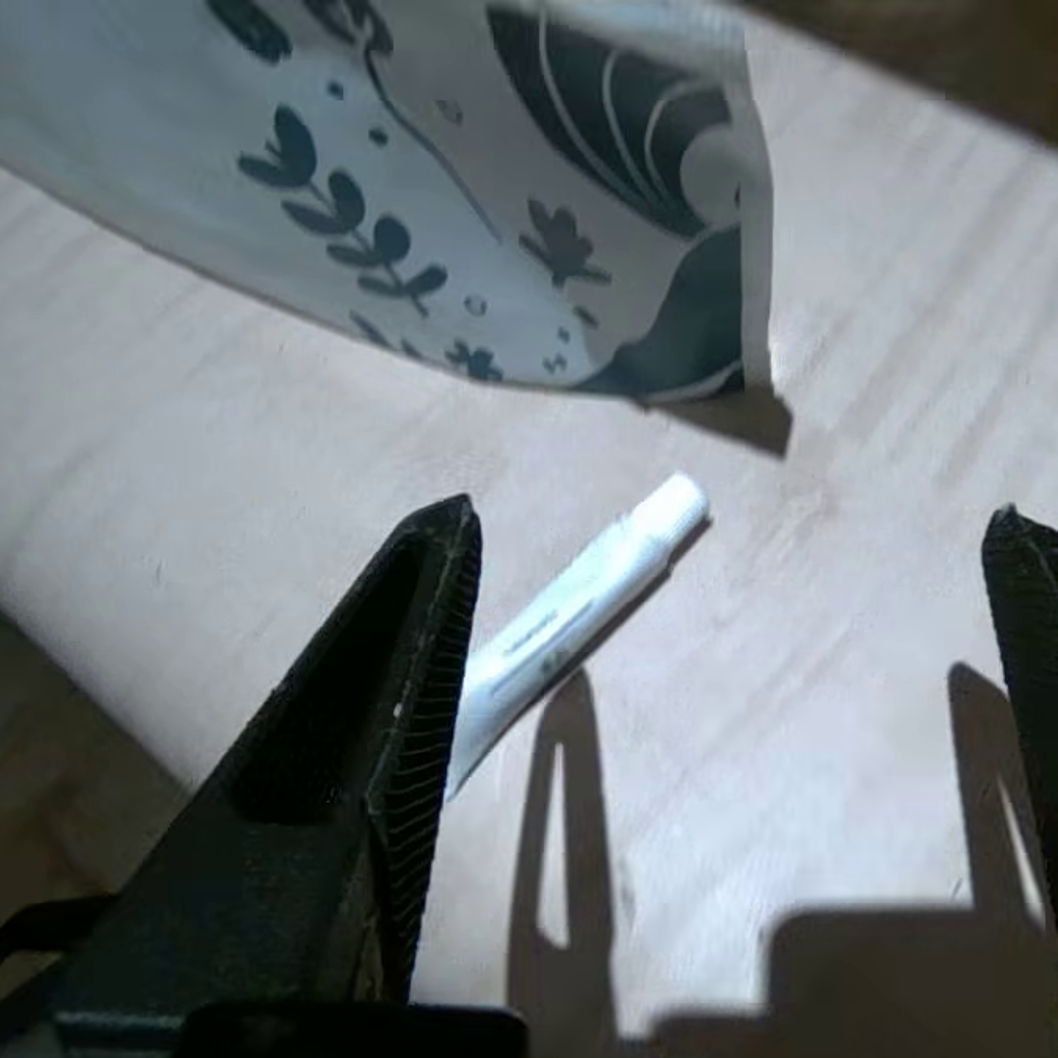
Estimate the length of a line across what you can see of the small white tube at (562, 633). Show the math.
True span: about 1.3 cm
Edge pixels: (529, 602), (583, 654)
Span in pixels = sqrt((583 - 529)^2 + (654 - 602)^2) = 75 px
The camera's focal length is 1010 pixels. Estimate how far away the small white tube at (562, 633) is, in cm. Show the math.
Distance from the camera = focal length * true span / span in pixels = 1010 * 1.3 / 75 = 17.5 cm
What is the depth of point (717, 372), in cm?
18.8
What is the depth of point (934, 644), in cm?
17.6
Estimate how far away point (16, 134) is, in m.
0.219
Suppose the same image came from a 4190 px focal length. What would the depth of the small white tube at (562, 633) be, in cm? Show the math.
Distance from the camera = focal length * true span / span in pixels = 4190 * 1.3 / 75 = 72.6 cm
